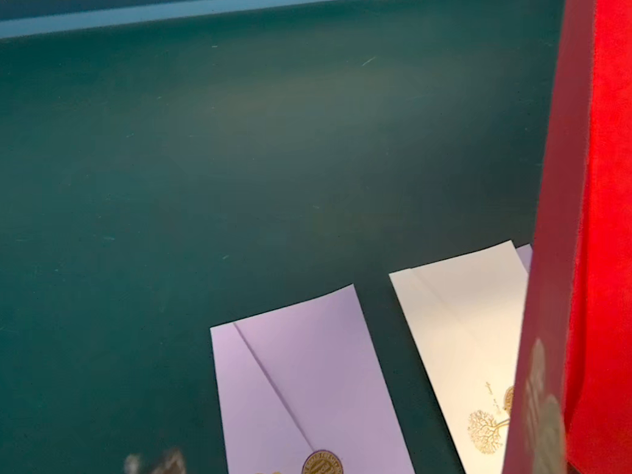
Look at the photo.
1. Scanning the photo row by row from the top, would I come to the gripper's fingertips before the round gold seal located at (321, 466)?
yes
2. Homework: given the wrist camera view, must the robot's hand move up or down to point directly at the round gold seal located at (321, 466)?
down
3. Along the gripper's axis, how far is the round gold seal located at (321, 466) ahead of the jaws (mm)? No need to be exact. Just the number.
98
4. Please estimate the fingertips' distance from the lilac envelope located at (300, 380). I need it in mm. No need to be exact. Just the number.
191
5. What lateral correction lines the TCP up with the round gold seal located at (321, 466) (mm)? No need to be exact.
left: 21
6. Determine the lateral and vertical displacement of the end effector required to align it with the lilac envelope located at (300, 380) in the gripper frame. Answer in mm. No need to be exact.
left: 37, down: 126
